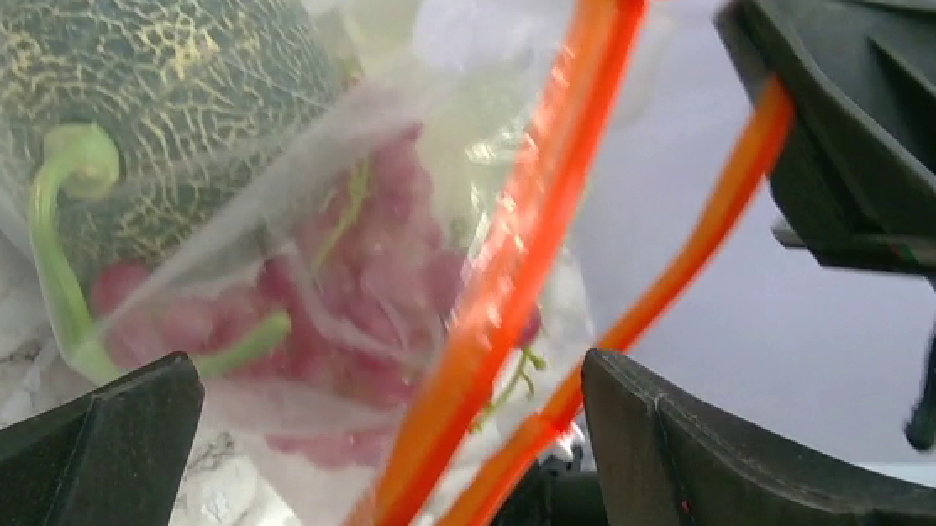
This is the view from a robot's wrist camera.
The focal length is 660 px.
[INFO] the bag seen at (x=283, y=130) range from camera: 197 millimetres
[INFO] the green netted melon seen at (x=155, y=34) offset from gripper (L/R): Left: 67 millimetres
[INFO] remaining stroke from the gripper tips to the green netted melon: 92 millimetres
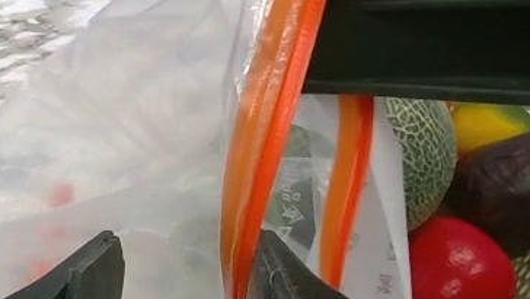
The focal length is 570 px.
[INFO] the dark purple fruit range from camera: 344 millimetres
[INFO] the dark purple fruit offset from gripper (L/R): Right: 193 millimetres
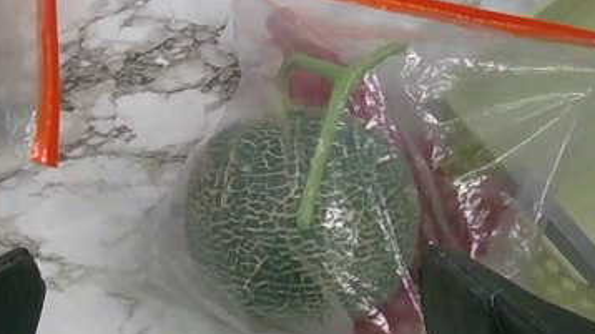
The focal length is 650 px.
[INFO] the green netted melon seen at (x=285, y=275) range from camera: 285 millimetres
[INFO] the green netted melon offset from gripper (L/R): Right: 19 millimetres
